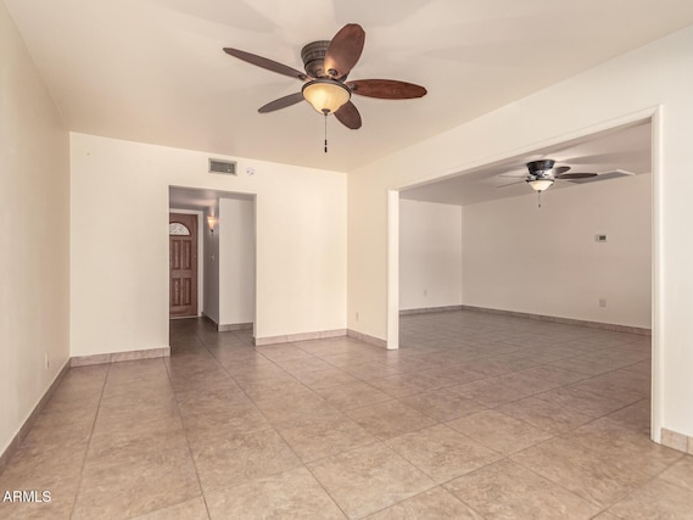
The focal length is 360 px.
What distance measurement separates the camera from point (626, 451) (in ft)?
7.53

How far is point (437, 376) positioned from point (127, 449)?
9.27 ft

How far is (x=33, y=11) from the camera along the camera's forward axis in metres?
2.21

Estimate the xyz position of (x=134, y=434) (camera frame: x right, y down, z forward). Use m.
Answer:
(-1.51, 1.25, 2.62)

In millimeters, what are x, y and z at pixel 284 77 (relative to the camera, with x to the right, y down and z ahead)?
(-500, -1474, 2936)

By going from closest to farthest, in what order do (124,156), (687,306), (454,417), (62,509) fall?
(62,509) < (687,306) < (454,417) < (124,156)

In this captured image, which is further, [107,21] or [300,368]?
[300,368]

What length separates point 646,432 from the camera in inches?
99.6

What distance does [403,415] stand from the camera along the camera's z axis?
9.40ft

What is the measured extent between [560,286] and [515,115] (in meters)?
5.43

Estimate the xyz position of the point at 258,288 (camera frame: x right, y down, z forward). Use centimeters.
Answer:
(-130, 42, 542)

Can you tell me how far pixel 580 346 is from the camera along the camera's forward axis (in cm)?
529

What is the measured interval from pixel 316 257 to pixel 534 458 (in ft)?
13.8

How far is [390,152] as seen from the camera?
4969 millimetres

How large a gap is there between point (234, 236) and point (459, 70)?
515 centimetres

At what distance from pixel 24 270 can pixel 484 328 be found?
6.62 meters

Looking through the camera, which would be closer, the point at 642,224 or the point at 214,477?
the point at 214,477

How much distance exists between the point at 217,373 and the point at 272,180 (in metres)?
2.85

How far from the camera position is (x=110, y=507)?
71.5 inches

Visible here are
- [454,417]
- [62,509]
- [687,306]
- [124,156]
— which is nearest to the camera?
[62,509]

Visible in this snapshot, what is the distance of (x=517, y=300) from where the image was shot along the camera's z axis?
27.4ft

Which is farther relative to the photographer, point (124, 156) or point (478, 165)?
point (124, 156)

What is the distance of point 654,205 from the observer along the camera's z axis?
2.43m
